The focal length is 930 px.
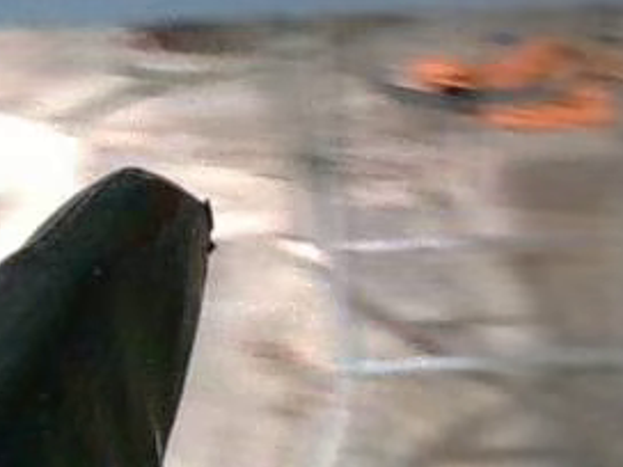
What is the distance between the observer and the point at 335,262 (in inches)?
38.08

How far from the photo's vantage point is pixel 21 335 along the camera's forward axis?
2.77 inches

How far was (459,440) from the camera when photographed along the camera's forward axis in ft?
3.520

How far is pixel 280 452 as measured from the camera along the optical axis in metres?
1.100

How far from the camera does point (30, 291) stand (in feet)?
0.248

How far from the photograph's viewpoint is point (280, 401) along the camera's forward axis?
3.805 feet
